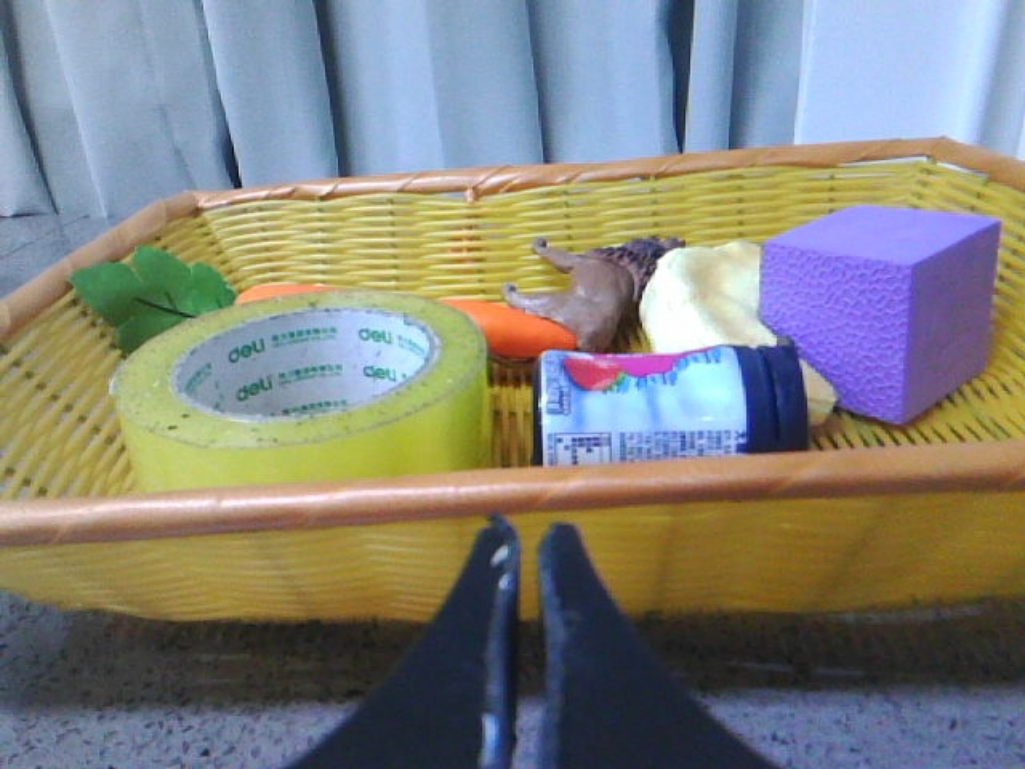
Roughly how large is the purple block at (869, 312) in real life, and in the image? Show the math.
Physical span ≈ 8.4 cm
Edges: (761, 304), (990, 322)
Span in pixels = √((990 − 761)² + (322 − 304)²) = 230 px
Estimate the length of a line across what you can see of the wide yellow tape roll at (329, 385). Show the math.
Physical span ≈ 10.6 cm
Edges: (116, 398), (485, 376)
Span in pixels = √((485 − 116)² + (398 − 376)²) = 370 px
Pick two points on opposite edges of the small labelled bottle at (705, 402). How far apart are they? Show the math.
Physical span ≈ 8.1 cm
Edges: (533, 409), (805, 399)
Span in pixels = √((805 − 533)² + (409 − 399)²) = 272 px
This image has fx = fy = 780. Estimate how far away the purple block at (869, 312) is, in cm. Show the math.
Distance = focal length × physical span ÷ span in pixels = 780 × 8.4 ÷ 230 = 28.5 cm
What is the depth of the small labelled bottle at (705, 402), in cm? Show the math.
Distance = focal length × physical span ÷ span in pixels = 780 × 8.1 ÷ 272 = 23.2 cm
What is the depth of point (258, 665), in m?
0.213
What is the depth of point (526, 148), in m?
0.606
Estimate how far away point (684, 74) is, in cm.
59.1
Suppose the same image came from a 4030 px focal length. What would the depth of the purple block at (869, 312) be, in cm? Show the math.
Distance = focal length × physical span ÷ span in pixels = 4030 × 8.4 ÷ 230 = 147.2 cm
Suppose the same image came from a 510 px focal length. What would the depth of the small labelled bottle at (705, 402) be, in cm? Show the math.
Distance = focal length × physical span ÷ span in pixels = 510 × 8.1 ÷ 272 = 15.2 cm
